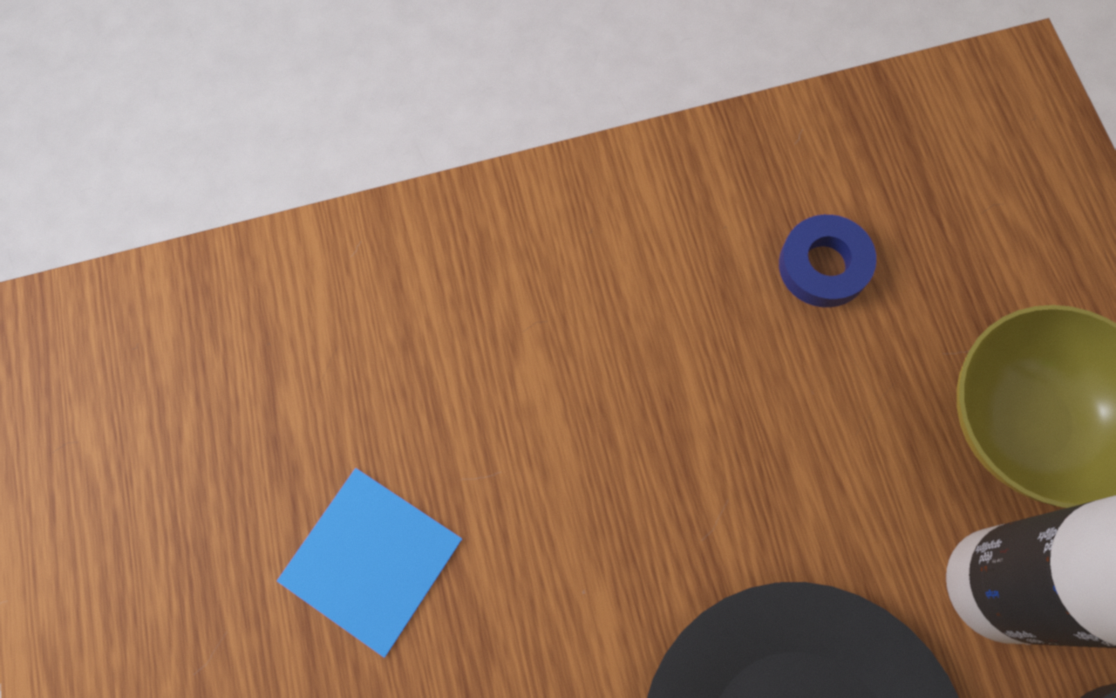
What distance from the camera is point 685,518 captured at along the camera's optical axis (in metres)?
0.630

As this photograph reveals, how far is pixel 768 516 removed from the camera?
628 millimetres

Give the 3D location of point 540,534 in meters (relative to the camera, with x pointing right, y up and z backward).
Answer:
(-0.013, -0.131, -0.632)

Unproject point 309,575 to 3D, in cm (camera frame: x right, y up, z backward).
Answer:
(-17.5, -15.9, -63.0)

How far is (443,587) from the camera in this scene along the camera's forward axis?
62.5cm

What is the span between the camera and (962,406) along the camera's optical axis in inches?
23.22

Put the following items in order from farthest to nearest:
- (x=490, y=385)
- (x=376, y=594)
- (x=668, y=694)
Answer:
(x=490, y=385), (x=376, y=594), (x=668, y=694)

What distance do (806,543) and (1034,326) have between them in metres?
0.219

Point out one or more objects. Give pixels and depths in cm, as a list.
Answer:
- bowl (1044,403): 63.7 cm

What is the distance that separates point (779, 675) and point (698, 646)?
5.7 centimetres

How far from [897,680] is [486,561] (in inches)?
11.16

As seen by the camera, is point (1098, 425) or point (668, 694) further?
point (1098, 425)

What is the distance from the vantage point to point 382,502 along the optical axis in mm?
642

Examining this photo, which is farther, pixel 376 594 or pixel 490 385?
pixel 490 385

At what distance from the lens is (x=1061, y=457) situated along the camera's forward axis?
2.050 feet

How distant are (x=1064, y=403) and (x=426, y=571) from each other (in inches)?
18.43

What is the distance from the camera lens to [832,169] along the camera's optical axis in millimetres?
704

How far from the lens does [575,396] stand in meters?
0.661
